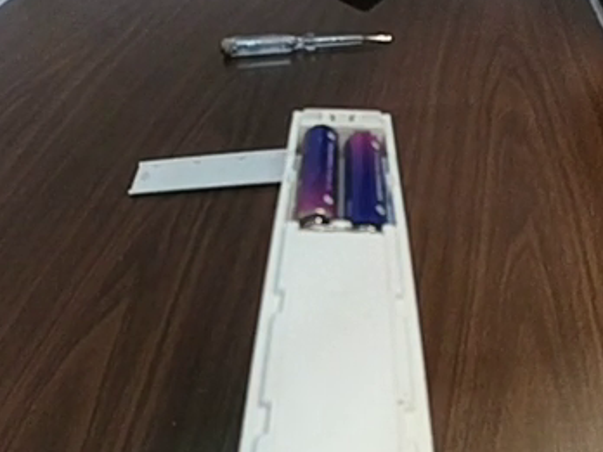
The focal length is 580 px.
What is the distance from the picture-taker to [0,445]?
0.700 ft

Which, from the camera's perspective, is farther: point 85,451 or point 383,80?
point 383,80

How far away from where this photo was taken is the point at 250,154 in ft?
1.114

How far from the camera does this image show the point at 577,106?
0.354 metres

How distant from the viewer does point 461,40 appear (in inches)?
17.04

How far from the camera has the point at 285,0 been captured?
1.725 ft

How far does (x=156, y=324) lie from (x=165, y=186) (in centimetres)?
9.8

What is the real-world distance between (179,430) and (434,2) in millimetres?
431

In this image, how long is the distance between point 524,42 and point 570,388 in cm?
31.0

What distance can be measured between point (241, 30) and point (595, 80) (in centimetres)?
29.1

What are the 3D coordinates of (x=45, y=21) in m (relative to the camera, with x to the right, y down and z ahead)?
(-0.285, -0.225, 0.581)

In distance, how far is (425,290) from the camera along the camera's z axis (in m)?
0.255

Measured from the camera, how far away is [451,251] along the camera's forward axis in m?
0.270

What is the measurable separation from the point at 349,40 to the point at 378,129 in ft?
0.985

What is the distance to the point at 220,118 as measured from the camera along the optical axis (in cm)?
37.8

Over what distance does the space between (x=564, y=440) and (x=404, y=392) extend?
0.140 m

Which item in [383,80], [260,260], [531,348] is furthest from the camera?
[383,80]

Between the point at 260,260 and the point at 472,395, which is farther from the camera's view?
the point at 260,260

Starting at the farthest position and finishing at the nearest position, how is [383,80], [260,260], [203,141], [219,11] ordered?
[219,11]
[383,80]
[203,141]
[260,260]

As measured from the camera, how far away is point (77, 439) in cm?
21.5

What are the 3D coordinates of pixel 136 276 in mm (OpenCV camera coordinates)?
(-81, 25, 279)

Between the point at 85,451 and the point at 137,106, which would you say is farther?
the point at 137,106

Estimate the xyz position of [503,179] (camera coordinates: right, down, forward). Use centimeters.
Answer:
(11.0, -2.6, 30.5)
